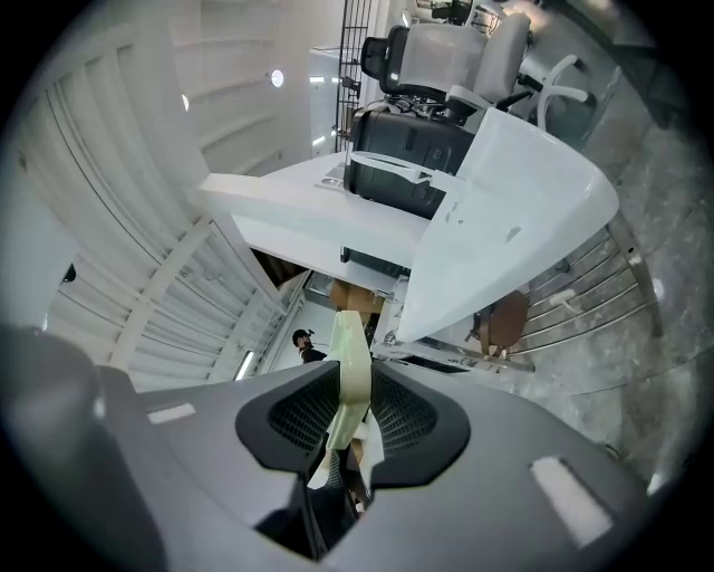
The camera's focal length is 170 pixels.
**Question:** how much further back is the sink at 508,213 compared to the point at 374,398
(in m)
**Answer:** About 0.12 meters further away.

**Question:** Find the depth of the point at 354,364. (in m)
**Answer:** I'd say 0.10 meters.

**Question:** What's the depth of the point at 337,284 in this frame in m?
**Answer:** It's about 1.88 meters away.

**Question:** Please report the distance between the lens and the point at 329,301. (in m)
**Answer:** Estimated at 2.64 meters.

